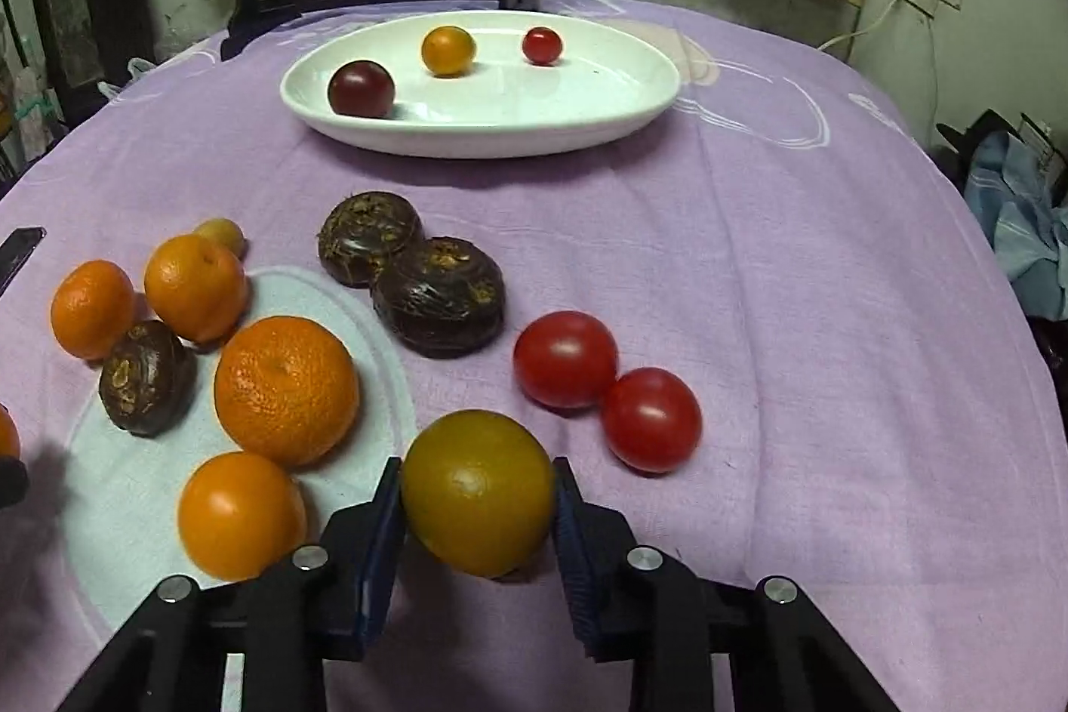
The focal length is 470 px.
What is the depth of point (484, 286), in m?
0.148
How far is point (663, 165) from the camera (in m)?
0.222
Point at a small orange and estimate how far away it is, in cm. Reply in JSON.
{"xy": [285, 388], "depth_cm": 11.7}
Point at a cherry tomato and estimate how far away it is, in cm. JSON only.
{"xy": [566, 358], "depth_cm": 12.9}
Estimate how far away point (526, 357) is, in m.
0.135
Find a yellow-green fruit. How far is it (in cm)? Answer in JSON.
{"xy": [478, 494], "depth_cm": 9.7}
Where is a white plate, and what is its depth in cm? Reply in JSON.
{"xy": [507, 109], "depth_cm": 25.3}
